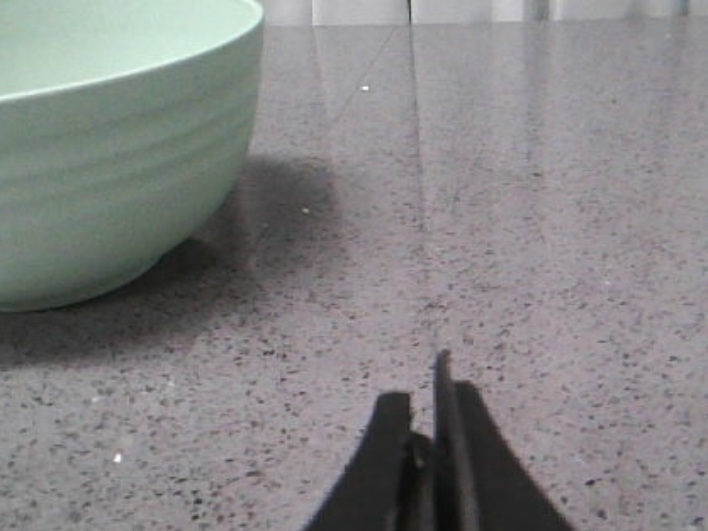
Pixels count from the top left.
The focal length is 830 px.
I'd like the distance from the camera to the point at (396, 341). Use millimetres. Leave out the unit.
290
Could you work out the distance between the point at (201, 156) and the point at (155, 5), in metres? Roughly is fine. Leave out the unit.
0.14
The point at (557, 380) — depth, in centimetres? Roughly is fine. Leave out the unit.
26
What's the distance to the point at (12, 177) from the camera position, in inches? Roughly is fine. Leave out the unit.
10
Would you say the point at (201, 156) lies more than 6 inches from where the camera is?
Yes
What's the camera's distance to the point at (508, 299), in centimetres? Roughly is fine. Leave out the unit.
31
